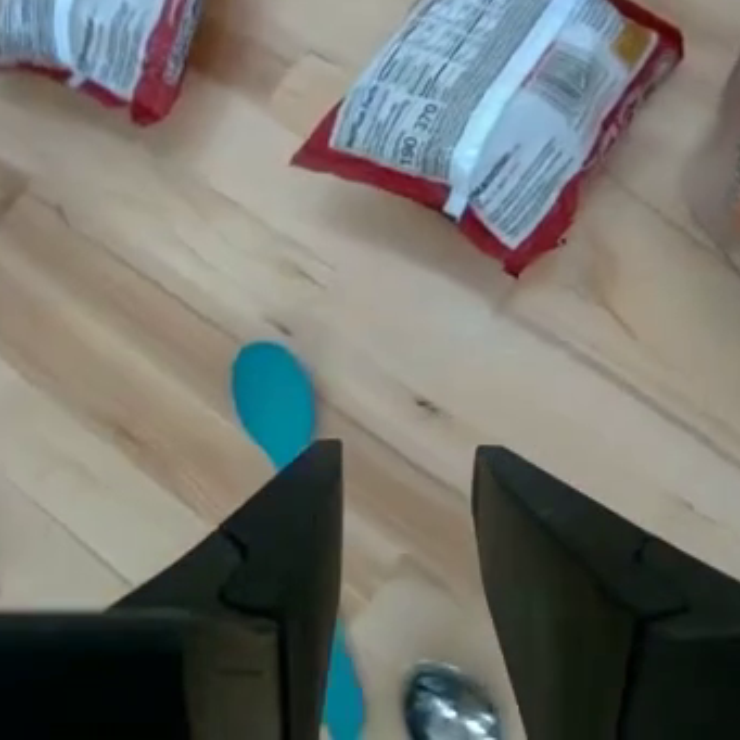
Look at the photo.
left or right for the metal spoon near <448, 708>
It's right for the metal spoon near <448, 708>.
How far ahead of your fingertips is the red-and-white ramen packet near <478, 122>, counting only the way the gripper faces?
0.186 metres forward.
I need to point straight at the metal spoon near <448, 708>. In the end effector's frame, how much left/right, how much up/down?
Move the gripper 0.032 metres right and 0.186 metres down.
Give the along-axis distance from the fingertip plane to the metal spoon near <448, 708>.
That'd be 0.126 metres.
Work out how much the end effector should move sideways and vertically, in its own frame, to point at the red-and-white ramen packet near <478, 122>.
Shift 0.040 metres right and 0.044 metres up.
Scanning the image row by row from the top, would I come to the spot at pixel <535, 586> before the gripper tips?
No.
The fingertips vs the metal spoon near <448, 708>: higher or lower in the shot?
In the shot, the fingertips appear higher than the metal spoon near <448, 708>.
